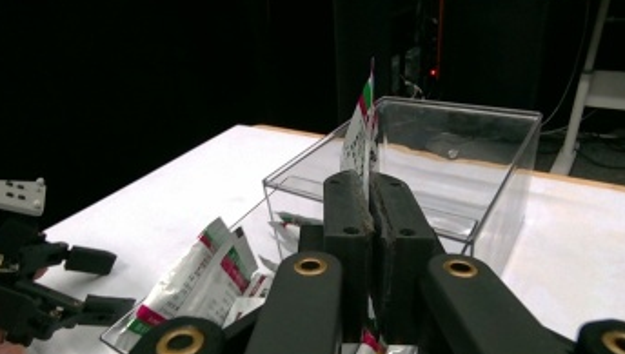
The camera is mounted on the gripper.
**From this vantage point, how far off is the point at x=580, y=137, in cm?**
approx. 183.9cm

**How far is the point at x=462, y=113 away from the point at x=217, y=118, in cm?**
approx. 118.1cm

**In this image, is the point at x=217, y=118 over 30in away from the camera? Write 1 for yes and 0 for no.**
1

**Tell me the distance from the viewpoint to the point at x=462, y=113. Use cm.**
approx. 36.4cm

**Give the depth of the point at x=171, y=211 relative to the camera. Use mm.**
approx. 488mm

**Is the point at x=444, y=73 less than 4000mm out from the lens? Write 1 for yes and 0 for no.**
1

